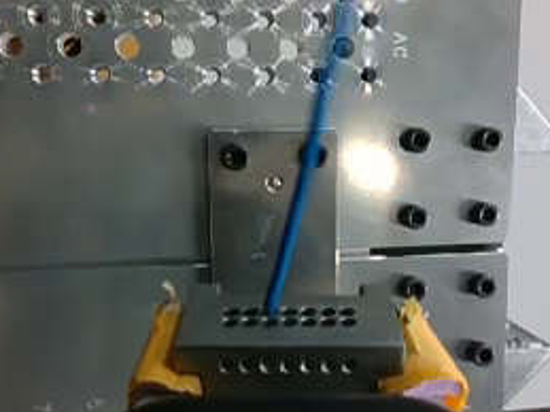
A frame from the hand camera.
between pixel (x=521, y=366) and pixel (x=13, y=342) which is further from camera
Pixel (x=521, y=366)
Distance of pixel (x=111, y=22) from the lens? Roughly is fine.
Approx. 23 centimeters
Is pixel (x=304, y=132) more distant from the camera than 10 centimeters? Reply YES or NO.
YES
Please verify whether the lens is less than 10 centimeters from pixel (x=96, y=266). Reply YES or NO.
NO
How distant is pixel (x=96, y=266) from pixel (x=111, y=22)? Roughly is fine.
Approx. 9 centimeters
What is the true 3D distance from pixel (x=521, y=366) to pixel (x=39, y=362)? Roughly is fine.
Approx. 21 centimeters
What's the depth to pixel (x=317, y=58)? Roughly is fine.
Approx. 25 centimeters
